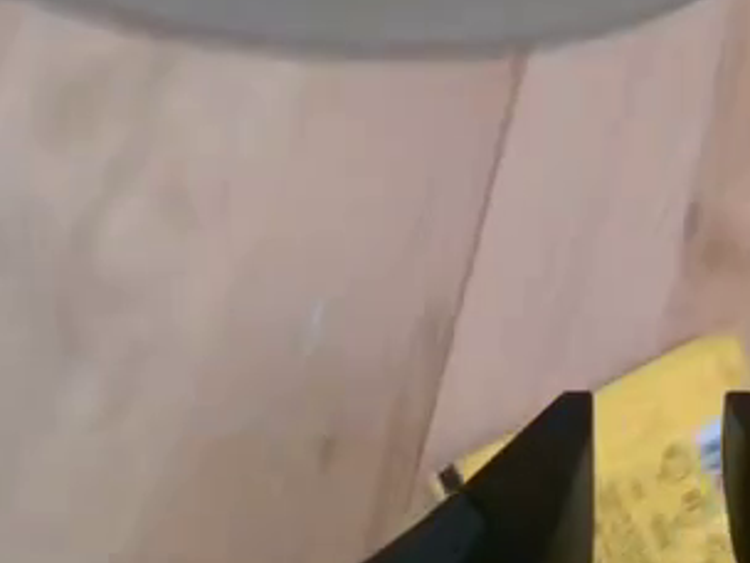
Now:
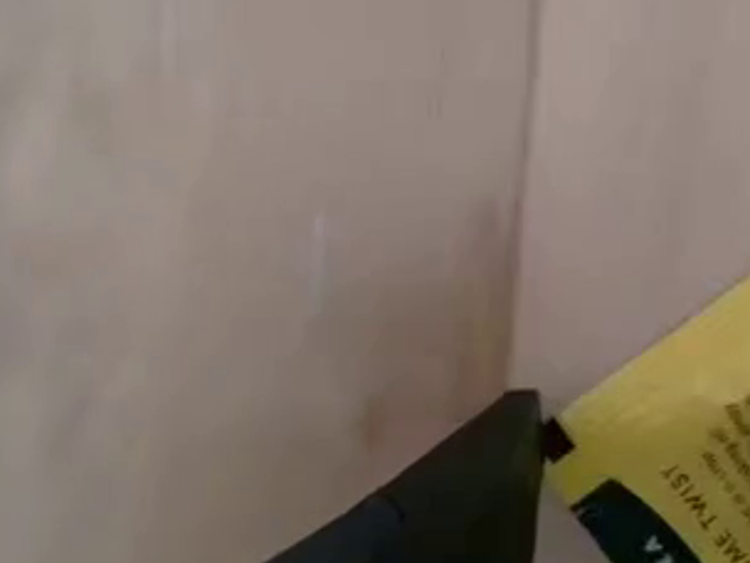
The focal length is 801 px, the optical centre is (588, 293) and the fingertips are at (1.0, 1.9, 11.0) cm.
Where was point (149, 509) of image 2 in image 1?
[152, 500]
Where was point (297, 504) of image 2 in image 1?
[264, 505]
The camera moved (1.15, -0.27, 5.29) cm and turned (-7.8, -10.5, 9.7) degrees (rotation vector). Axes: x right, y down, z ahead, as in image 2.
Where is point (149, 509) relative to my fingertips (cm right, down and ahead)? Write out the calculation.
Same point in image 1: (152, 500)
Lens distortion: small
With the camera's turn undone = (152, 500) rotated by (7.8, 10.5, -9.7) degrees = (363, 428)
Disparity in x = 363 − 149 = 214 px
Pixels from centre = 363 − 588 = -225 px
Depth = (focal length × move right − pixels from centre × move ahead) ÷ disparity = (801 × 1.15 − (-225) × 5.29) ÷ 214 = (921.15 − (-1190.25)) ÷ 214 = 2111.4 ÷ 214 = 9.9 cm
Right of the camera = (x − centre x) × depth ÷ focal length = (149 − 588) × 9.9 ÷ 801 = -5.4 cm
Down from the camera = (y − centre y) × depth ÷ focal length = (509 − 293) × 9.9 ÷ 801 = 2.7 cm
Offset = (right, down, depth) − fingertips = (-5.4, 2.7, 9.9) − (1.0, 1.9, 11.0) = (-6.4, 0.8, -1.1) cm
If I closed now, would that point be between the fingertips? no
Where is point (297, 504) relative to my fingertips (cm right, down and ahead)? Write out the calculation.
Same point in image 1: (264, 505)
Lens distortion: small
With the camera's turn undone = (264, 505) rotated by (7.8, 10.5, -9.7) degrees = (459, 420)
Disparity in x = 459 − 297 = 162 px
Pixels from centre = 459 − 588 = -129 px
Depth = (focal length × move right − pixels from centre × move ahead) ÷ disparity = (801 × 1.15 − (-129) × 5.29) ÷ 162 = (921.15 − (-682.41)) ÷ 162 = 1603.56 ÷ 162 = 9.9 cm
Right of the camera = (x − centre x) × depth ÷ focal length = (297 − 588) × 9.9 ÷ 801 = -3.6 cm
Down from the camera = (y − centre y) × depth ÷ focal length = (504 − 293) × 9.9 ÷ 801 = 2.6 cm
Offset = (right, down, depth) − fingertips = (-3.6, 2.6, 9.9) − (1.0, 1.9, 11.0) = (-4.6, 0.7, -1.1) cm
If I closed now, would that point be between the fingertips? maybe
